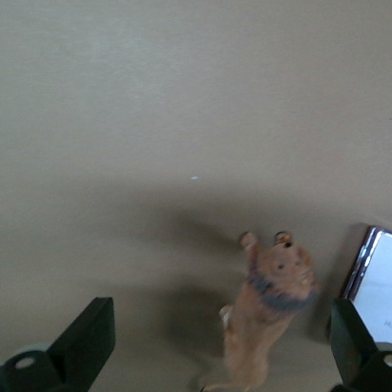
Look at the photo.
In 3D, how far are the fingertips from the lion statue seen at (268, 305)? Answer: 0.02 m
